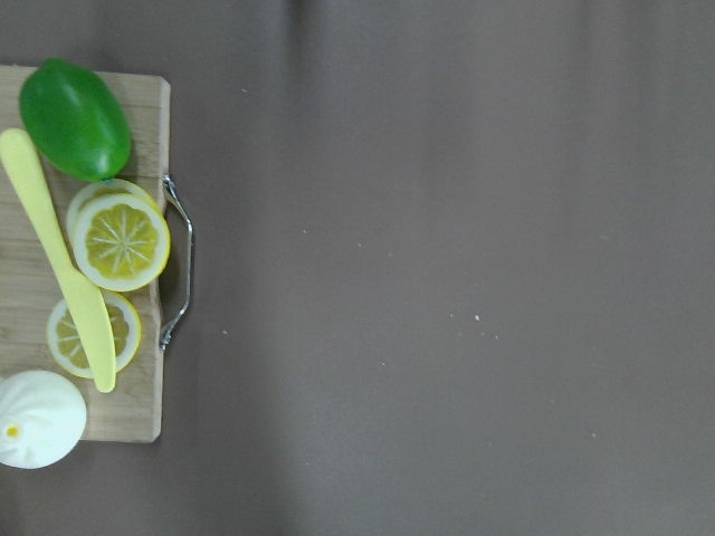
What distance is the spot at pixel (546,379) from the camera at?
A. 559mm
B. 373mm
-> B
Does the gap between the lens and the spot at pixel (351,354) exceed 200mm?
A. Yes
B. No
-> A
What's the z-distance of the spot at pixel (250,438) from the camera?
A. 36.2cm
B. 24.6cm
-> A
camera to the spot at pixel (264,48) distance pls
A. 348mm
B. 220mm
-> A
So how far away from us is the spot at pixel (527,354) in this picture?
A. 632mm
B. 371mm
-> B
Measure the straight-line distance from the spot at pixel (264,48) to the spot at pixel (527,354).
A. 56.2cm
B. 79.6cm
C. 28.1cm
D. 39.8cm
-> C
